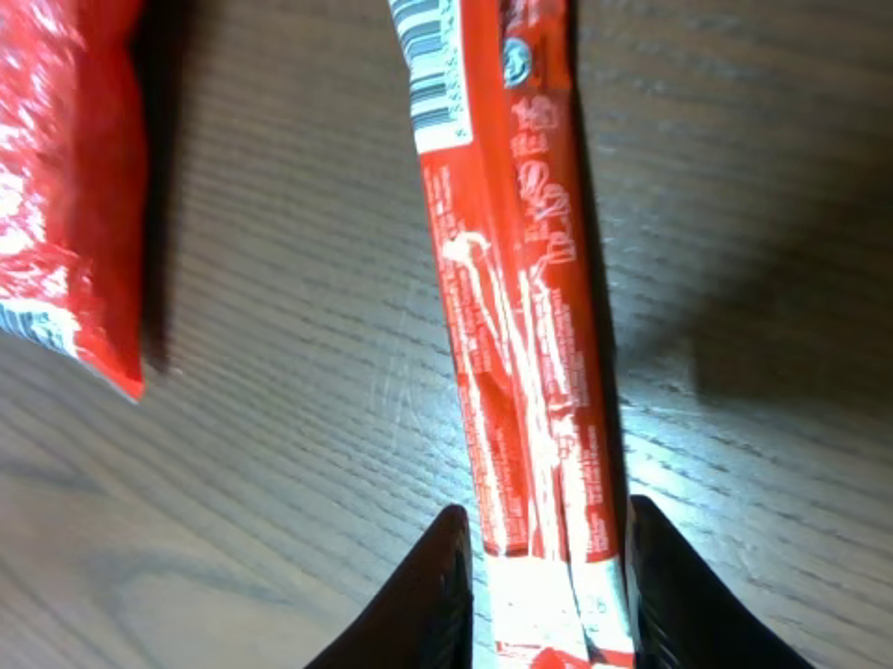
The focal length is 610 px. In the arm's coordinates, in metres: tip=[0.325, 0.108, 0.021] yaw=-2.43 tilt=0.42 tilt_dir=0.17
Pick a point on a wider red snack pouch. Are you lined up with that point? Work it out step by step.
Wider red snack pouch: at (45, 147)
Going straight down, the gripper lands at: (566, 503)
Error right in the picture ~ -0.107 m
Error up in the picture ~ 0.064 m
Picture right, in the arm's axes = (cos(yaw), sin(yaw)) = (cos(-2.43), sin(-2.43)) = (-0.757, -0.653)
Picture up, in the arm's axes = (-sin(yaw), cos(yaw)) = (0.653, -0.757)
Move = error right * picture right + error up * picture up = -0.107 * (-0.757, -0.653) + 0.064 * (0.653, -0.757) = (0.123, 0.021) m
Goal = tip + move = (0.325, 0.108) + (0.123, 0.021) = (0.448, 0.129) m
Length of the move = sqrt(0.123**2 + 0.021**2) = 0.125 m
Lined up (within 0.02 m)? 0.125 >= 0.02, so no
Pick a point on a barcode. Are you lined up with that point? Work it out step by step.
Barcode: at (434, 62)
Going straight down, the gripper lands at: (566, 503)
Error right in the picture ~ -0.025 m
Error up in the picture ~ 0.077 m
Picture right, in the arm's axes = (cos(yaw), sin(yaw)) = (cos(-2.43), sin(-2.43)) = (-0.757, -0.653)
Picture up, in the arm's axes = (-sin(yaw), cos(yaw)) = (0.653, -0.757)
Move = error right * picture right + error up * picture up = -0.025 * (-0.757, -0.653) + 0.077 * (0.653, -0.757) = (0.069, -0.042) m
Goal = tip + move = (0.325, 0.108) + (0.069, -0.042) = (0.394, 0.066) m
Length of the move = sqrt(0.069**2 + (-0.042)**2) = 0.081 m
Lined up (within 0.02 m)? 0.081 >= 0.02, so no
